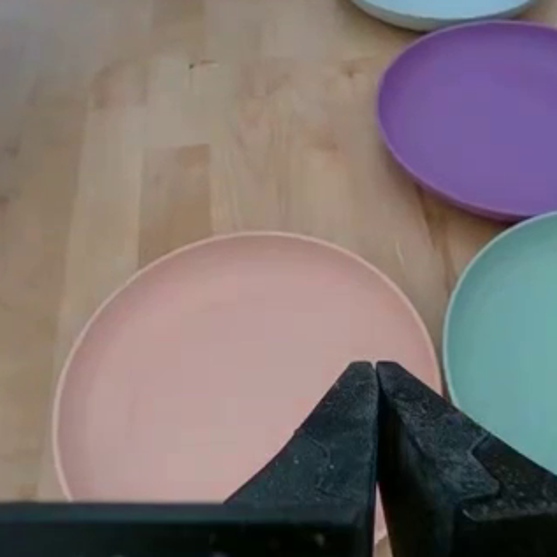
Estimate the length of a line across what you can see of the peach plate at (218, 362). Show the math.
Physical size ≈ 19.5 cm
Opposite edges: (53, 449), (388, 277)
Size in pixels = sqrt((388 - 53)^2 + (449 - 277)^2) = 377 px
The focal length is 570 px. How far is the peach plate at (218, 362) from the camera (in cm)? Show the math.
Depth = focal length * physical size / size in pixels = 570 * 19.5 / 377 = 29.5 cm
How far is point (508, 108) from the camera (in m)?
0.42
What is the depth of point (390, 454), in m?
0.09
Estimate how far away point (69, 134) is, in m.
0.43
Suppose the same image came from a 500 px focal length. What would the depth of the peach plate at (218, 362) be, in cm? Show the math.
Depth = focal length * physical size / size in pixels = 500 * 19.5 / 377 = 25.9 cm
